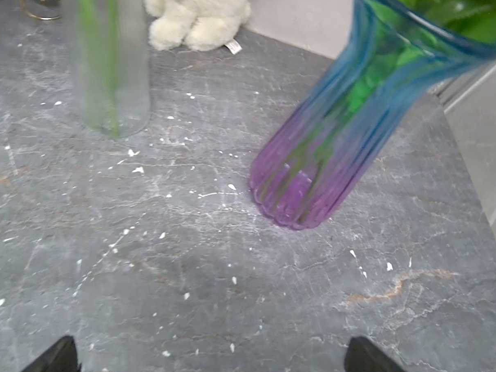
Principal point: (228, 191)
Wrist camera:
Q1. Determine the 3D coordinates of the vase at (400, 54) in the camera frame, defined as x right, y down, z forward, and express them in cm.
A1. [10.5, -7.4, 15.8]

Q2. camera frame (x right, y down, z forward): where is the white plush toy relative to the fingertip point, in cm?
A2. [-2.8, -29.8, 29.0]

